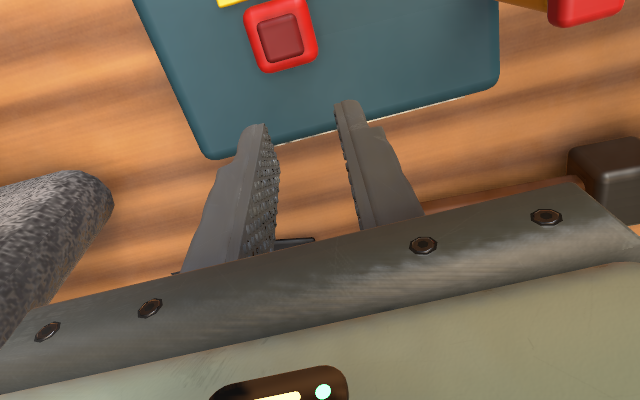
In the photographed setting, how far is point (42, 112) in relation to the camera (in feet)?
1.26

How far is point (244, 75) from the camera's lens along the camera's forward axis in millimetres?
286

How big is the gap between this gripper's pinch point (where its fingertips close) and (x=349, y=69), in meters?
0.13

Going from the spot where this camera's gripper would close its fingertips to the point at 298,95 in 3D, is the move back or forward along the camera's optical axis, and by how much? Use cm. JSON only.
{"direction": "forward", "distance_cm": 11.2}

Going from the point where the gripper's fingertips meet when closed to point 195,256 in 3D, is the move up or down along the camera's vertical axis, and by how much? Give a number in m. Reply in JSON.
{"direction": "down", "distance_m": 0.043}

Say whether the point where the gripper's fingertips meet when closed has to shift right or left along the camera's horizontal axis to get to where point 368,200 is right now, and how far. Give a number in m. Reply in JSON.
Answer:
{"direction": "right", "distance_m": 0.019}

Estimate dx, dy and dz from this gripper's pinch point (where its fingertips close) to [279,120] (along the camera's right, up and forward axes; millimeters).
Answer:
(-24, 32, 121)

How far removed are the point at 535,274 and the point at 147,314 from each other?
0.212 feet

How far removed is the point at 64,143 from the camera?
0.40 m

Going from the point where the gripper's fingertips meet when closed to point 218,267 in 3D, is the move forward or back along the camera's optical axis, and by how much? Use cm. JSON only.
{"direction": "back", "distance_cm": 10.5}

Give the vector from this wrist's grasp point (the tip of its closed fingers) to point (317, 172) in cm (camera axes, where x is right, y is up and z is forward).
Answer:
(0.4, 0.1, 24.8)

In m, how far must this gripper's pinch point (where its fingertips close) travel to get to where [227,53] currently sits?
0.13

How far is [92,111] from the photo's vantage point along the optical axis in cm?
38.5

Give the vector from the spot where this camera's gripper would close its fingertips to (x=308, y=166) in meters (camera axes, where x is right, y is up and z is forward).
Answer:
(-0.006, 0.007, 0.243)

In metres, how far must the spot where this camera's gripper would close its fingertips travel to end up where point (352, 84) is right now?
0.13

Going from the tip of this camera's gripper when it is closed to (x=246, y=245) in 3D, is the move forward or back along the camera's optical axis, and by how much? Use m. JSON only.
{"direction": "back", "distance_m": 0.077}

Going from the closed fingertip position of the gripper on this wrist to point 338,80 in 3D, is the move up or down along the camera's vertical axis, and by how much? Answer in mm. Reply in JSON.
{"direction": "up", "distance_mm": 58}

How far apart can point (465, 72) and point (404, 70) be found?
0.148 ft

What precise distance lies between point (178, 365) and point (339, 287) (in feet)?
0.09

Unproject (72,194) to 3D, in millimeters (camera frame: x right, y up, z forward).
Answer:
(-237, 5, 385)
